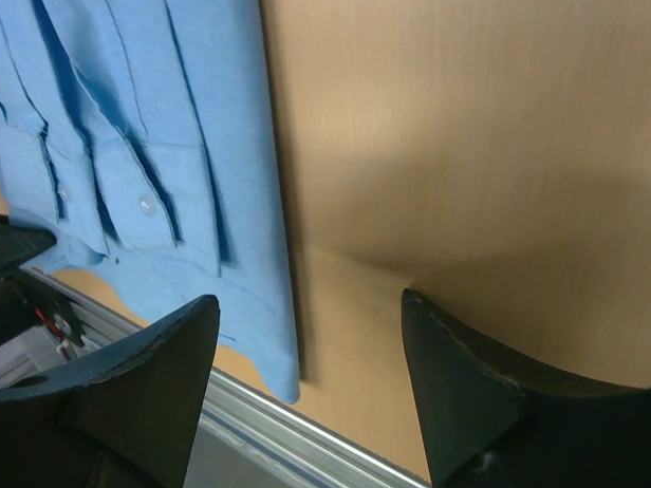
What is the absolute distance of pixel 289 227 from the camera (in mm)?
173

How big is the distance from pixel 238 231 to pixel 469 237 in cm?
8.9

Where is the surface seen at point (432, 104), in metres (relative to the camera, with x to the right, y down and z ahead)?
(0.029, -0.038, 0.114)

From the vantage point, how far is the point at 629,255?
104mm

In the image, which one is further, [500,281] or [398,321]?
[398,321]

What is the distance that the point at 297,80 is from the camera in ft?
0.44

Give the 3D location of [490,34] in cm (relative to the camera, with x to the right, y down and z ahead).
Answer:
(3.9, -4.9, 9.8)

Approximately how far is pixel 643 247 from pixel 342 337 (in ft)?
0.39

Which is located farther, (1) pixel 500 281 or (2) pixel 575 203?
(1) pixel 500 281

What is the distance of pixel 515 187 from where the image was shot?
112mm

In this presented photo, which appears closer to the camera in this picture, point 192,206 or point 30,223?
point 192,206

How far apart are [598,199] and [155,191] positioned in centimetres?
16.3

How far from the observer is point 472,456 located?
3.09 inches

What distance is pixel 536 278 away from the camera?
0.12 m

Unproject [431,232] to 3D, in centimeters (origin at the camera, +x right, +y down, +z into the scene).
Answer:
(3.4, -0.4, 13.5)

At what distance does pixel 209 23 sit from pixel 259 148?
4.0 centimetres

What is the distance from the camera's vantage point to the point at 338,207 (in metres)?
0.15

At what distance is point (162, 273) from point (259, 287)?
0.276 feet

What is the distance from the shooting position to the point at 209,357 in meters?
0.14

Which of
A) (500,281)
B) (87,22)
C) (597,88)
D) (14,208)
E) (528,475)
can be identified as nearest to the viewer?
(528,475)

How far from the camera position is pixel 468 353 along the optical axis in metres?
0.09

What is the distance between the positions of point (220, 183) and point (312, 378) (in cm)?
11.9

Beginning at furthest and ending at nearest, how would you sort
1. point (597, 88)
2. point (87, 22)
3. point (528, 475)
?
point (87, 22) > point (597, 88) > point (528, 475)
